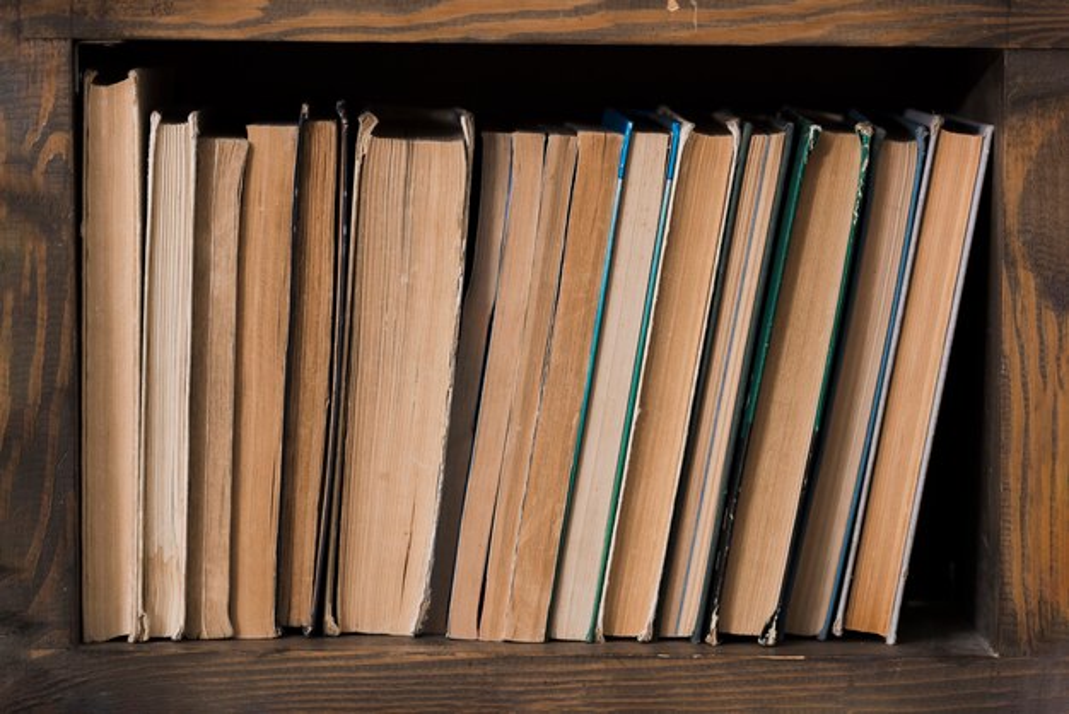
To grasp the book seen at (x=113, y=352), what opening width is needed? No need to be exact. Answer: Around 2 cm
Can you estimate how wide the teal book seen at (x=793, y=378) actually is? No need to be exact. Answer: Around 3 cm
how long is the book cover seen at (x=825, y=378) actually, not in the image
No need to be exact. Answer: Around 21 cm
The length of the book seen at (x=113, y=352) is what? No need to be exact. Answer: Around 22 cm
